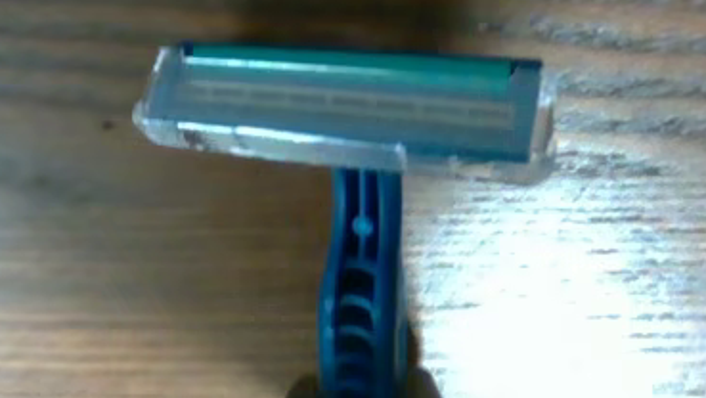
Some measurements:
A string stretched from the razor seen at (347, 117) to the surface at (630, 299) would measure 6 cm.
The razor seen at (347, 117) has a depth from the camera of 6 cm.
In this image, the depth of the surface at (190, 282) is roughly 9 cm.
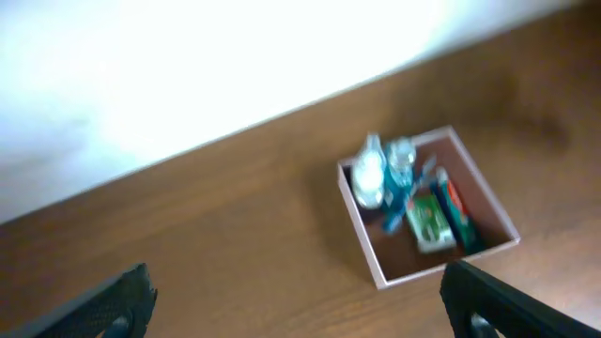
A string stretched from the container seen at (402, 255) to the white wall seen at (188, 65) would measure 47 cm.
The container seen at (402, 255) has a depth from the camera of 50 cm.
In this image, the depth of the surface at (481, 198) is roughly 46 cm.
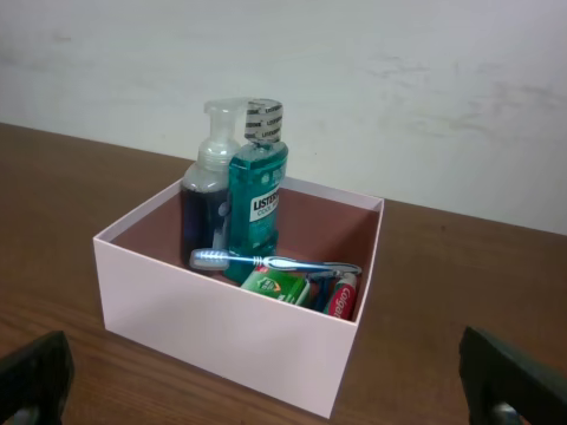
A string stretched from the surface at (267, 112) to the red toothpaste tube seen at (346, 299) would measure 18 cm.
The surface at (109, 256) has a depth from the camera of 27 cm.
In this image, the depth of the surface at (183, 83) is roughly 61 cm.
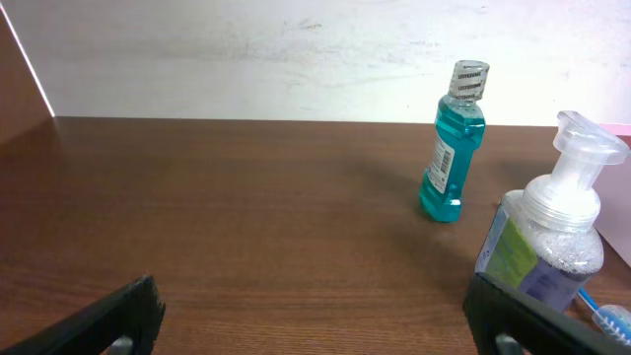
A string stretched from the pump bottle seen at (547, 242) to the mouthwash bottle seen at (453, 148) would measure 14 cm.
The pump bottle seen at (547, 242) has a depth from the camera of 22 cm.
In this image, the depth of the mouthwash bottle seen at (453, 148) is roughly 33 cm.
